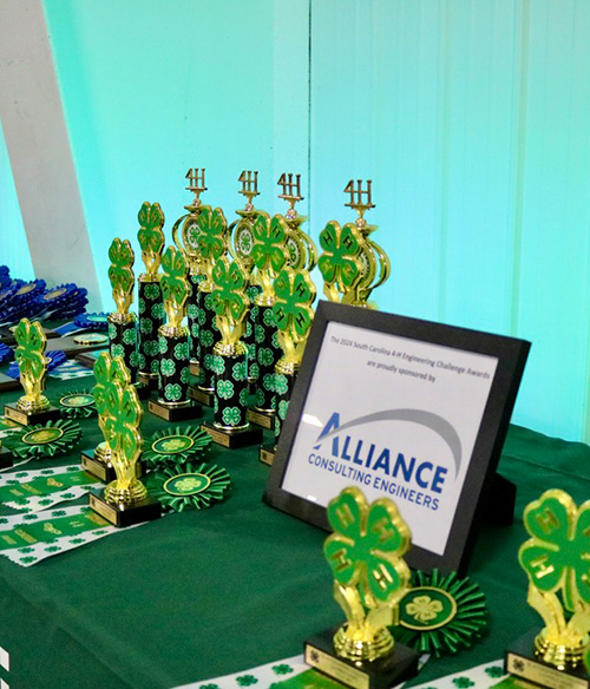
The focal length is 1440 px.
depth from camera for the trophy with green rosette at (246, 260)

Its depth is about 2.10 m.

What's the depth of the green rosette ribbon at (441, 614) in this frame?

Looks like 1.40 m.

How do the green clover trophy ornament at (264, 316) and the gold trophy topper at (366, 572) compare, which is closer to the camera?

The gold trophy topper sits closer.

